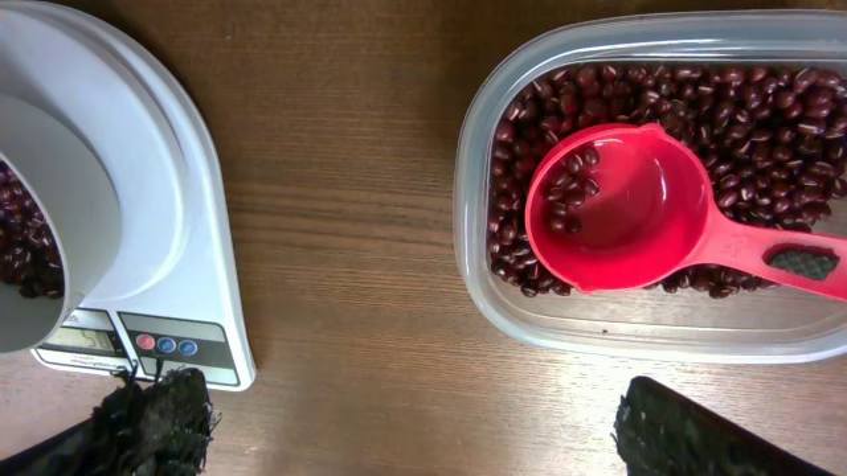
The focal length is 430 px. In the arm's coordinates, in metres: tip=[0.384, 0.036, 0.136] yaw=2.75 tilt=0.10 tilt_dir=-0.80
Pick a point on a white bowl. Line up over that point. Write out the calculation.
White bowl: at (57, 167)
Where the gripper would land: (447, 200)
Offset right in the picture ≈ -0.150 m
Offset up in the picture ≈ 0.029 m
Picture right, in the arm's axes = (cos(yaw), sin(yaw)) = (cos(2.75), sin(2.75)) = (-0.924, 0.382)
Picture up, in the arm's axes = (-sin(yaw), cos(yaw)) = (-0.382, -0.924)
Move = offset right × picture right + offset up × picture up = -0.150 × (-0.924, 0.382) + 0.029 × (-0.382, -0.924) = (0.128, -0.084) m
Target = tip + move = (0.384, 0.036) + (0.128, -0.084) = (0.512, -0.048) m
Length of the move = √(0.128² + (-0.084)²) = 0.153 m
Lined up to begin with (within 0.02 m)? 0.153 ≥ 0.02, so no
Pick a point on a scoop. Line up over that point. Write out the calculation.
Scoop: at (657, 229)
Where the gripper would land: (447, 200)
Offset right in the picture ≈ 0.080 m
Offset up in the picture ≈ 0.011 m (as if seen from straight overhead; perspective puts the point's pixel below the landing spot)
Picture right, in the arm's axes = (cos(yaw), sin(yaw)) = (cos(2.75), sin(2.75)) = (-0.924, 0.382)
Picture up, in the arm's axes = (-sin(yaw), cos(yaw)) = (-0.382, -0.924)
Move = offset right × picture right + offset up × picture up = 0.080 × (-0.924, 0.382) + 0.011 × (-0.382, -0.924) = (-0.078, 0.020) m
Target = tip + move = (0.384, 0.036) + (-0.078, 0.020) = (0.306, 0.056) m
Length of the move = √((-0.078)² + 0.020²) = 0.081 m
Lined up to begin with (within 0.02 m)? 0.081 ≥ 0.02, so no
